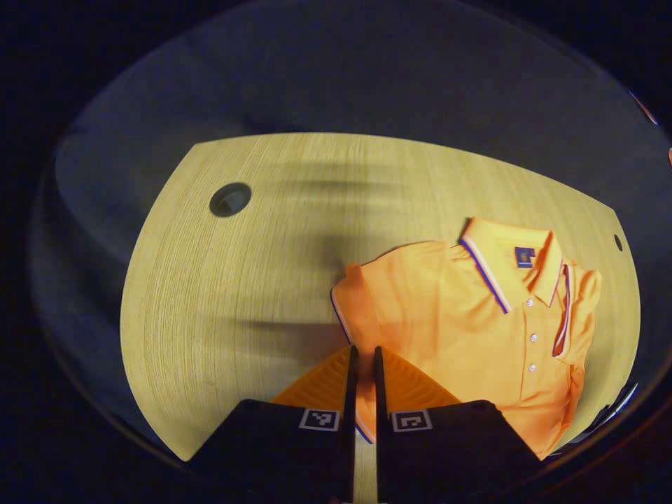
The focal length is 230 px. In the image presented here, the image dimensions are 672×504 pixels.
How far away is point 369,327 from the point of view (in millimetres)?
168

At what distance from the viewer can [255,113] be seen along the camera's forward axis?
0.260 m

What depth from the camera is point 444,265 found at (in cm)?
21.0

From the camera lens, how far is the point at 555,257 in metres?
0.191

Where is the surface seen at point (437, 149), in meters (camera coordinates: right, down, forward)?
(0.155, -0.187, 0.293)

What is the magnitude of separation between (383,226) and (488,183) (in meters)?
0.200

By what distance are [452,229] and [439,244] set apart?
3.6cm

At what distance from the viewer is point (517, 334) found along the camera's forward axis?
172 millimetres

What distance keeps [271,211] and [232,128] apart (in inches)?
8.05

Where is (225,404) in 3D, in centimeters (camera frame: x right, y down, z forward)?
(-12.3, 17.5, 15.8)

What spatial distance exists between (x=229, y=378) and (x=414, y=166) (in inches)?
14.46

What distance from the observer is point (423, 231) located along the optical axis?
0.235 meters

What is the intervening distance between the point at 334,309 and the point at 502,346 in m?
0.185

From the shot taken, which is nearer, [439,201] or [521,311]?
[521,311]

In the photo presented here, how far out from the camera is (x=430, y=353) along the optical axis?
0.574ft

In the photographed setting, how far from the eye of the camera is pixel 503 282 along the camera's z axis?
194 mm

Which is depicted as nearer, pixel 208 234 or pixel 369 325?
pixel 369 325

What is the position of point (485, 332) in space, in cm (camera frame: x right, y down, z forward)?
(15.0, 9.4, 17.8)

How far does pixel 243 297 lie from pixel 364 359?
0.444ft

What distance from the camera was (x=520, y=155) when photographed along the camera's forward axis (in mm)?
261
